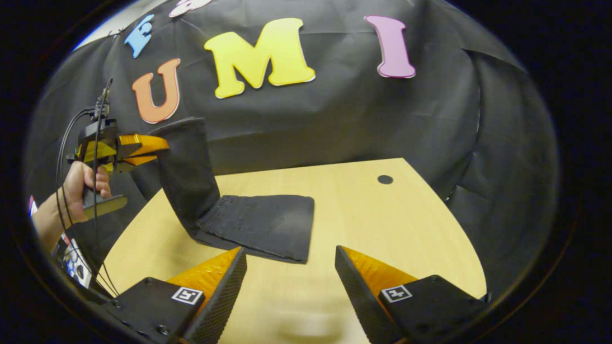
I'd like the distance from the camera to the wooden table at (378, 223).
1: 25 centimeters 2: 12 centimeters 3: 38 centimeters 4: 17 centimeters
3
Give me the range from the camera to the spot at pixel (257, 128).
1: 189 centimeters 2: 60 centimeters 3: 34 centimeters 4: 106 centimeters
2
Let me know the depth of the spot at pixel (201, 293).
1: 6 centimeters 2: 3 centimeters
1
What depth would a depth sensor at the camera report for the spot at pixel (237, 79)?
1: 52 centimeters 2: 34 centimeters
1
Find the distance between the spot at pixel (403, 245) and the camera.
1: 123 centimeters 2: 31 centimeters 3: 62 centimeters 4: 245 centimeters
2
Can you estimate how far the spot at pixel (321, 298) is from the wooden table at (378, 223)?
1: 49 centimeters 2: 5 centimeters 3: 10 centimeters 4: 23 centimeters
4
If I'm looking through this camera, how far away is the spot at pixel (370, 260)?
1: 24 centimeters 2: 12 centimeters
2
